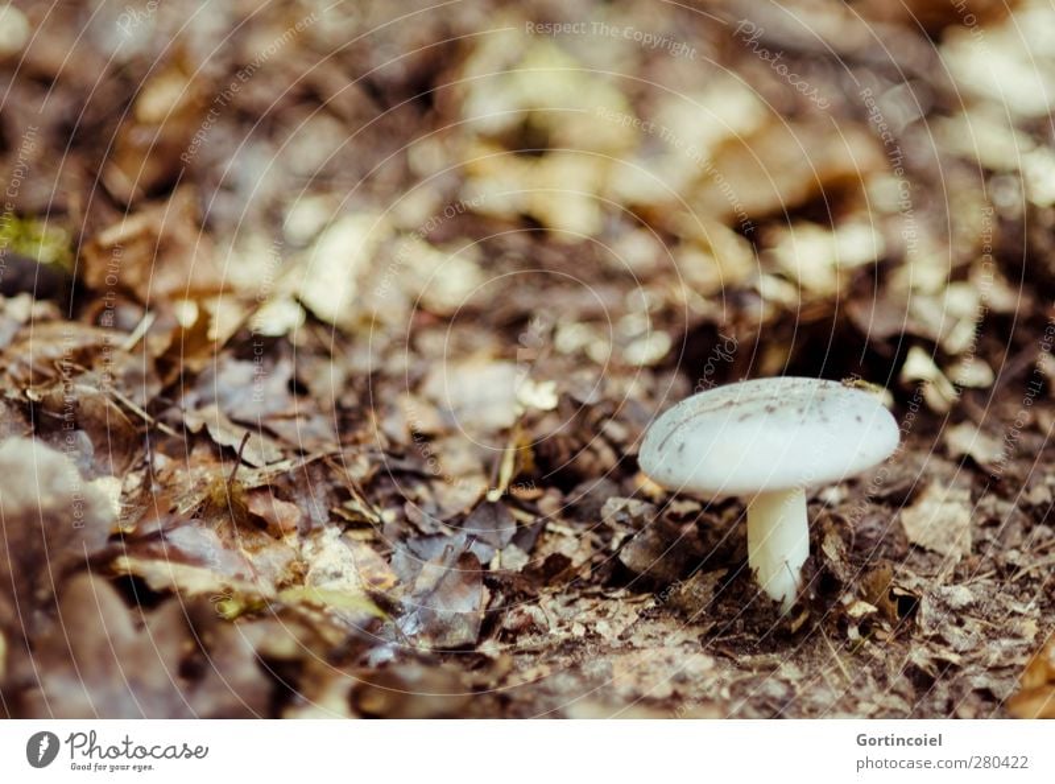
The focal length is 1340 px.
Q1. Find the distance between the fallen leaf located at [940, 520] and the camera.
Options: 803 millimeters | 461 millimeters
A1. 461 millimeters

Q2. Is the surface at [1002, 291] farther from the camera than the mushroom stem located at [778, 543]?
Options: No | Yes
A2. Yes

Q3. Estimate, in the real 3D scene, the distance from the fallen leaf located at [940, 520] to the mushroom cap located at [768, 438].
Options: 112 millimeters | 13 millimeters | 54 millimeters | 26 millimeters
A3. 112 millimeters

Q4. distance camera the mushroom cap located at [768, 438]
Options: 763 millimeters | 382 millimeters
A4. 382 millimeters

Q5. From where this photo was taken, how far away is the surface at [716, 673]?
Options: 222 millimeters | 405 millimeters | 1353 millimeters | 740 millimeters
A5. 405 millimeters

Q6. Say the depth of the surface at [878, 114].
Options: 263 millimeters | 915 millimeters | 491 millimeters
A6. 491 millimeters

